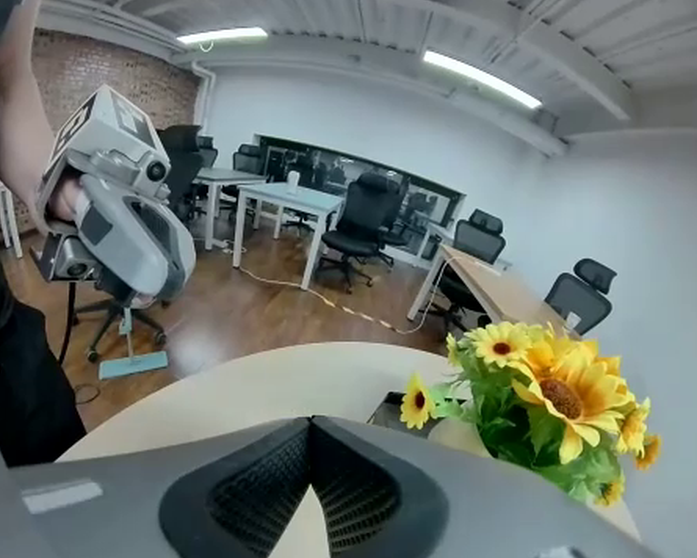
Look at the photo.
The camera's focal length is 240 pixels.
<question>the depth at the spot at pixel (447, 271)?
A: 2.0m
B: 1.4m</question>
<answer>A</answer>
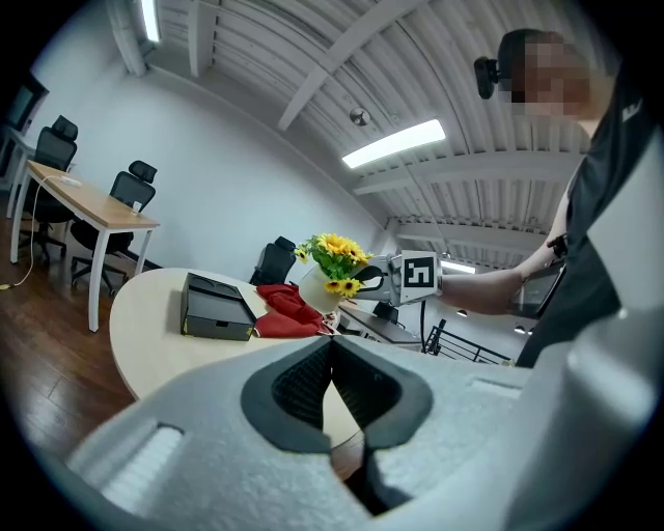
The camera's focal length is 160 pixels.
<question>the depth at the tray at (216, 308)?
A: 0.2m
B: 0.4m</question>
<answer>B</answer>
